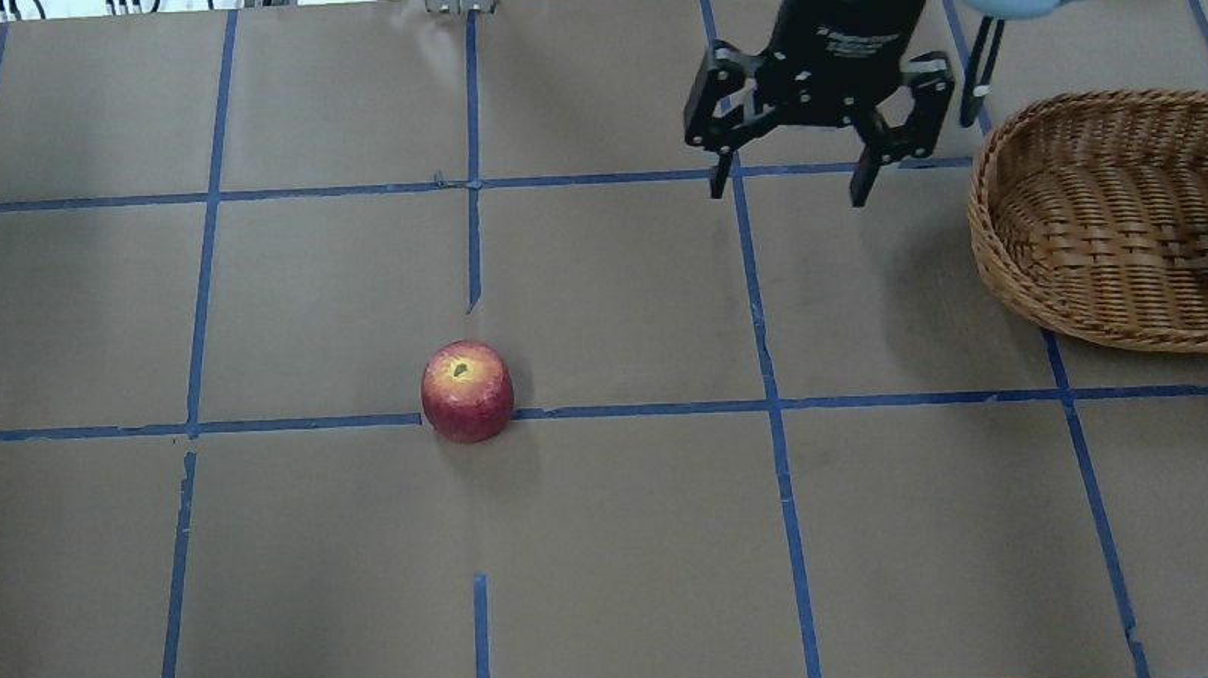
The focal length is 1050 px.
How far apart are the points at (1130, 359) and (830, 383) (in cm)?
24.5
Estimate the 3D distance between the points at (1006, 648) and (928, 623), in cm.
5.6
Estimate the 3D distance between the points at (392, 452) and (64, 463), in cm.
28.0
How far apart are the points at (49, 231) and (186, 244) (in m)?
0.13
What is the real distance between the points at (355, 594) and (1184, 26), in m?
0.95
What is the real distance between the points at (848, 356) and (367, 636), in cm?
46.4
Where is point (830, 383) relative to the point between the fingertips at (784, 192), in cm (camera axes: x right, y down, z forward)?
9.4, 11.8, 17.9
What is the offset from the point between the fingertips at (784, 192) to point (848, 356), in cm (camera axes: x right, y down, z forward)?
11.4, 9.5, 19.4
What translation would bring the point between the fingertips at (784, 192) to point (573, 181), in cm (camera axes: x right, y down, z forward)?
-10.7, -7.5, 28.4
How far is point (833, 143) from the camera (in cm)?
98.4
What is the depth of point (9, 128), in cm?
104.1
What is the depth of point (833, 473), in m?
0.84
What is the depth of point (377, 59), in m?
1.05
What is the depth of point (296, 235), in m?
0.97
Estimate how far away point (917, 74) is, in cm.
60.8
